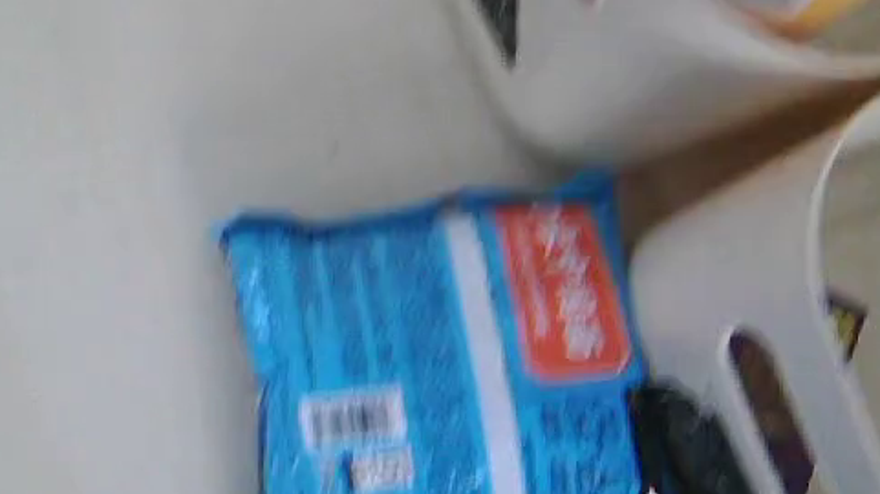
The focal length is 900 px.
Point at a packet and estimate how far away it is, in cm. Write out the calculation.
Pixel: (447, 355)
Edges: (261, 432), (640, 383)
Size in pixels = sqrt((640 - 261)^2 + (432 - 383)^2) = 382 px
Actual size: about 12.5 cm
Distance from the camera = focal length * actual size / size in pixels = 900 * 12.5 / 382 = 29.5 cm
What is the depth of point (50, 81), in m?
0.315
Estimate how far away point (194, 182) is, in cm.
32.3
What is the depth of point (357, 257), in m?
0.295
